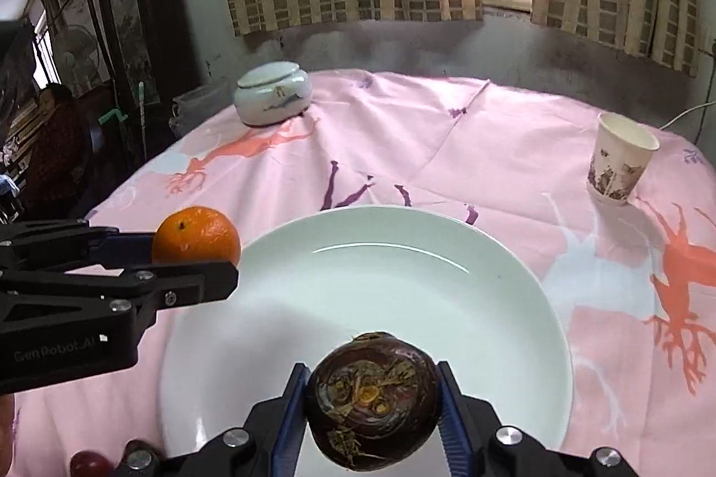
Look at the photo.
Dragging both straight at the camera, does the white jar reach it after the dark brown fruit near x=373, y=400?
yes
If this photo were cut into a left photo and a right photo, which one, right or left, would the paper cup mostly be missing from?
left
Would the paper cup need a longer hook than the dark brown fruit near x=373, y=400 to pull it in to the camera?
yes
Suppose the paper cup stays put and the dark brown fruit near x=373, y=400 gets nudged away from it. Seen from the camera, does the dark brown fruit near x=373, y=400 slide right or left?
left
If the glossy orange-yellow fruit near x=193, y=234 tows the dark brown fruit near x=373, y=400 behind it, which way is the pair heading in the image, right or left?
left
